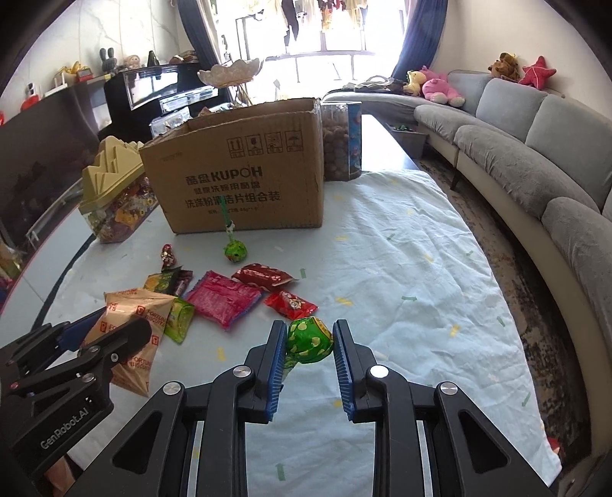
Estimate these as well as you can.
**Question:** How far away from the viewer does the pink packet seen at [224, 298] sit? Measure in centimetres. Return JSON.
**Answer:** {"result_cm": 21.3}

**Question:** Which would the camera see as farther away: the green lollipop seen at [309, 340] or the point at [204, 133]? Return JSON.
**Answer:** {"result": "point at [204, 133]"}

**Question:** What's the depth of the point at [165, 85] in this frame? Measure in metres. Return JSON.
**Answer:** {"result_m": 1.509}

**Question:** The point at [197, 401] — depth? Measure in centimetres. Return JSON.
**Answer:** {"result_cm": 6.1}

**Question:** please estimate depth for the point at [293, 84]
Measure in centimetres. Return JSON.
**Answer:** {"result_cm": 321.6}

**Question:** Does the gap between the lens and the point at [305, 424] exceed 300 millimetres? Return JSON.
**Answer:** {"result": false}

